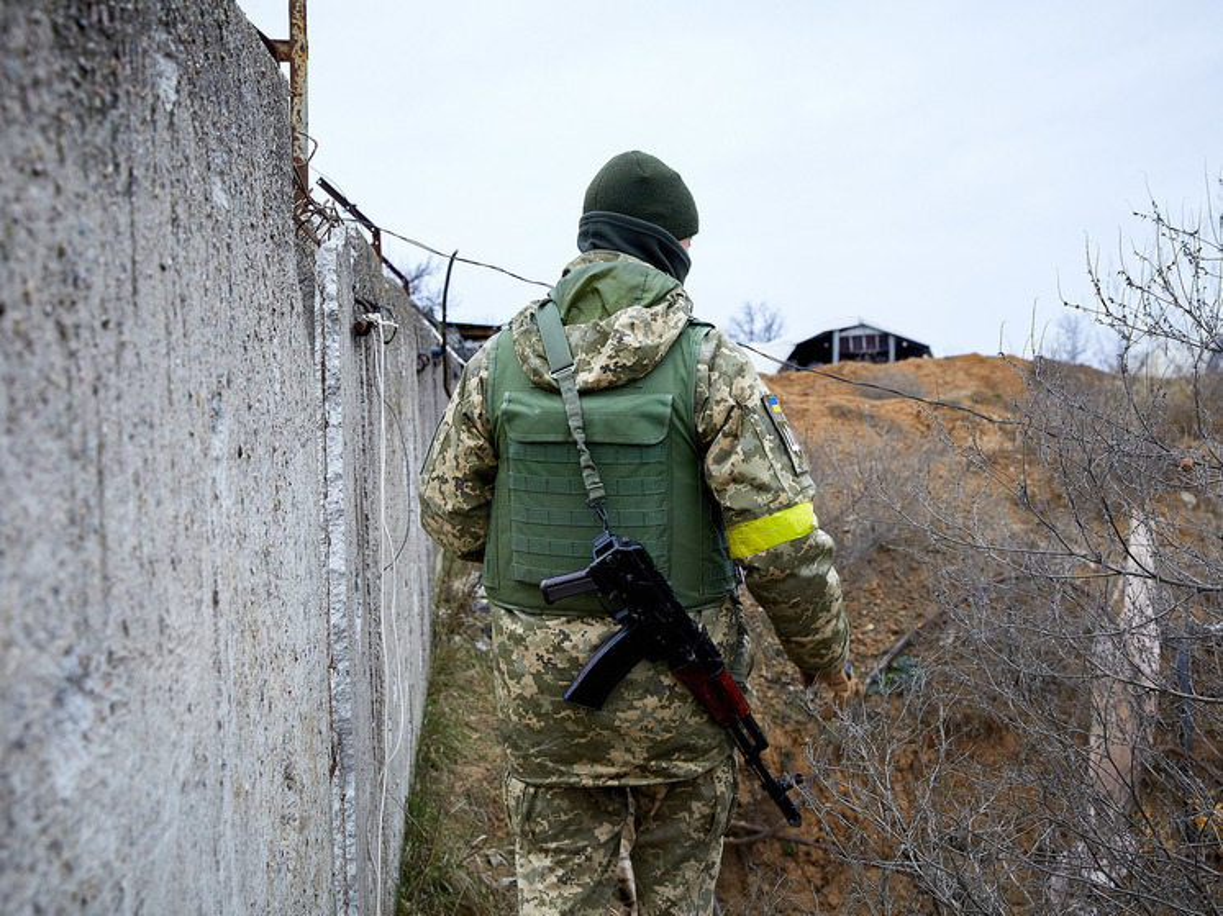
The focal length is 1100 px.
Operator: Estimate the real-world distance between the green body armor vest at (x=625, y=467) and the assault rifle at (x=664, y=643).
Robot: About 0.9 feet apart.
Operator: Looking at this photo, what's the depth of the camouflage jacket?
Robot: Roughly 5.6 feet.
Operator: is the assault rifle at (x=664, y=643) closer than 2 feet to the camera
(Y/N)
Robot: N.
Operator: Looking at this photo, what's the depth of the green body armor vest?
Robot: Its depth is about 5.7 feet.
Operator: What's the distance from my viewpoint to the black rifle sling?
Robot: 5.6 feet.
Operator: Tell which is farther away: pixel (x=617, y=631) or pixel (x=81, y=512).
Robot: Pixel (x=617, y=631) is farther.
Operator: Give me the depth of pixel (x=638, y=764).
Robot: I'd say 5.8 feet.
